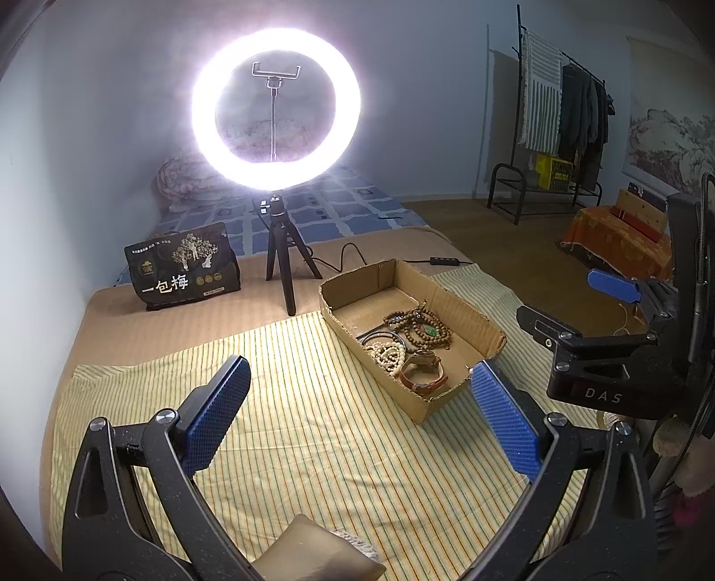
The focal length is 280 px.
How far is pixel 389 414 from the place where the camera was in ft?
1.041

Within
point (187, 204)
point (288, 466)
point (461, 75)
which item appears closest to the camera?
point (288, 466)

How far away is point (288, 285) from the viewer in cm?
47.6

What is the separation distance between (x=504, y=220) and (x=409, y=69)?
1238 mm

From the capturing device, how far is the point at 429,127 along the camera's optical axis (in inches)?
66.50

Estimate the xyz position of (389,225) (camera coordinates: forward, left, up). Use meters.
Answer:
(0.815, -0.095, 0.172)

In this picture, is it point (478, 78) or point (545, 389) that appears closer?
point (545, 389)

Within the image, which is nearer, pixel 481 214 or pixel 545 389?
pixel 545 389

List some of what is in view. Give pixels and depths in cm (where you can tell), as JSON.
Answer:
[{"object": "striped yellow cloth", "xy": [313, 420], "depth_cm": 30.7}, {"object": "small tripod", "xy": [282, 273], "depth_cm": 47.0}, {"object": "small tan cushion", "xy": [313, 554]}, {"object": "shallow cardboard box", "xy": [452, 309], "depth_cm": 42.2}, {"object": "black printed bag", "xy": [183, 268], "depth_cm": 46.7}, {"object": "brown-strap watch", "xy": [422, 373], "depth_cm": 35.7}]

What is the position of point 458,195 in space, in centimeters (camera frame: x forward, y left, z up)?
(207.5, -82.1, 70.9)

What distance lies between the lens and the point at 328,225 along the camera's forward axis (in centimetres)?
82.0

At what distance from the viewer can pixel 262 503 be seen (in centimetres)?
21.3

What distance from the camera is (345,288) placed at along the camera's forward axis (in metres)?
0.469

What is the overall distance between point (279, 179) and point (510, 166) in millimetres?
1785

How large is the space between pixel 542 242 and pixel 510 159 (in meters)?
0.983

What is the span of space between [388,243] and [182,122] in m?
1.260

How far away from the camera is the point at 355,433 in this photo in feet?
0.967

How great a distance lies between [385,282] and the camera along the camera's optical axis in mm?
515
